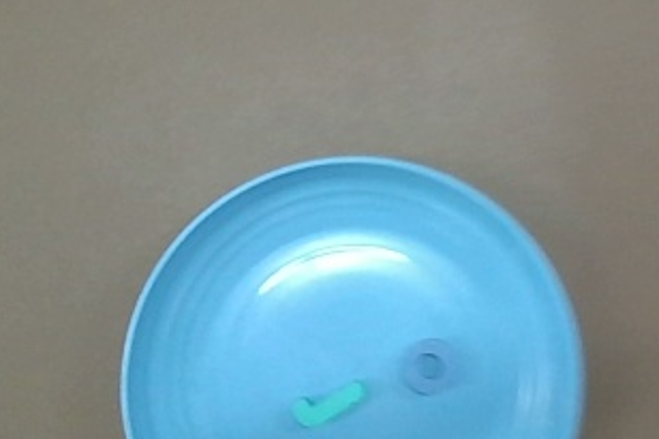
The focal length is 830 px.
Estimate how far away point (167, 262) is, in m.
0.355
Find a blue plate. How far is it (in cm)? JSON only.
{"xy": [193, 277], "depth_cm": 36.3}
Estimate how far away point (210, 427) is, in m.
0.365
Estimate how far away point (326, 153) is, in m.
0.382
